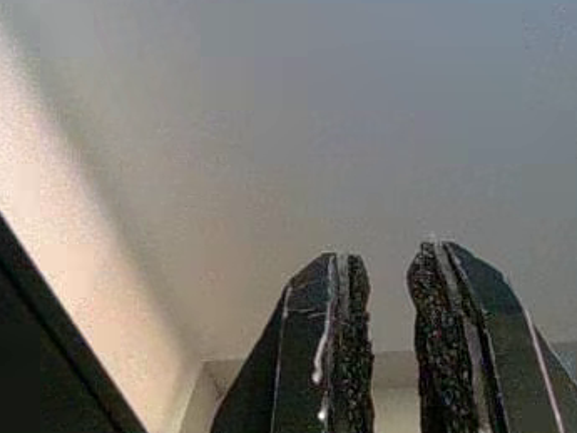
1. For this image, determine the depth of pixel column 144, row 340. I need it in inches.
Approximately 40.6 inches.
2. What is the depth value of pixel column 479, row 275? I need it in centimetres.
Approximately 8.7 centimetres.
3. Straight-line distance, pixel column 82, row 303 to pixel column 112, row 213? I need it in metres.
Approximately 0.134 metres.
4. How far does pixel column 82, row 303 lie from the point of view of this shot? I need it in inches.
Approximately 35.7 inches.
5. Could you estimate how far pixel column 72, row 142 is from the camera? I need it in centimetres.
Approximately 89.6 centimetres.
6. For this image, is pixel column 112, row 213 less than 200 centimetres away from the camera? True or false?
True.
